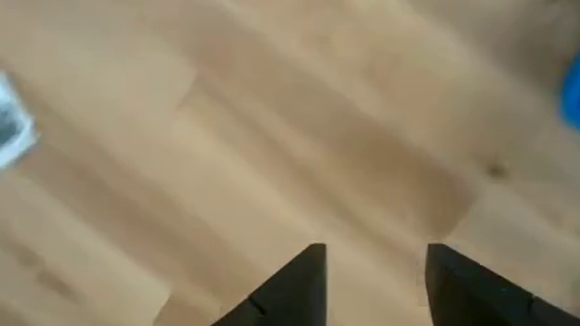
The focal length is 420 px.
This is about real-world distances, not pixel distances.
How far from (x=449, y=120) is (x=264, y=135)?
10.4 centimetres

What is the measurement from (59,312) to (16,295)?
0.034m

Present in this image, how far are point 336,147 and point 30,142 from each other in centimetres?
19.7

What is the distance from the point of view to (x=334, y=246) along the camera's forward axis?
0.803 ft

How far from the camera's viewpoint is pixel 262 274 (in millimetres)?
260

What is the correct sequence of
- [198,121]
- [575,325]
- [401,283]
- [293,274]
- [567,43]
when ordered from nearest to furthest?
[575,325] → [293,274] → [567,43] → [401,283] → [198,121]

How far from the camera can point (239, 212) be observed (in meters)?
0.259

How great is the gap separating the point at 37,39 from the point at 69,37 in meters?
0.022

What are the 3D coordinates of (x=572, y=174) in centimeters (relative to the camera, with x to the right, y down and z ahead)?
(14.8, 0.6, 20.4)

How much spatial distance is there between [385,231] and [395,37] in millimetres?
107

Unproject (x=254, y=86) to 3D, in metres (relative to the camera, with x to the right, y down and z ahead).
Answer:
(-0.019, -0.043, 0.245)

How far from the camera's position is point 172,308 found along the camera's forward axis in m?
0.281

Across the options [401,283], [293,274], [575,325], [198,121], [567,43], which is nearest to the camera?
[575,325]

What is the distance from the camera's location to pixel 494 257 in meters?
0.220

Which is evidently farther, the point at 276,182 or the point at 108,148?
the point at 108,148

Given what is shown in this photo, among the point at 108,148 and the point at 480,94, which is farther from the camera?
the point at 108,148

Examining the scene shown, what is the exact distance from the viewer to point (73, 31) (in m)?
0.271

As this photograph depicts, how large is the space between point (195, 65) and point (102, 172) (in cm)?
9.3

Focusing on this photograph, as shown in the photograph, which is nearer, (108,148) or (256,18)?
(256,18)

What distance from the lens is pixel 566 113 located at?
19.3 centimetres

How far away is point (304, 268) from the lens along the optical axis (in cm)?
8.7

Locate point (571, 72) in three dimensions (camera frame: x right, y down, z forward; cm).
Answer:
(14.1, -4.6, 19.7)

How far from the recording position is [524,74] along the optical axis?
0.205 metres
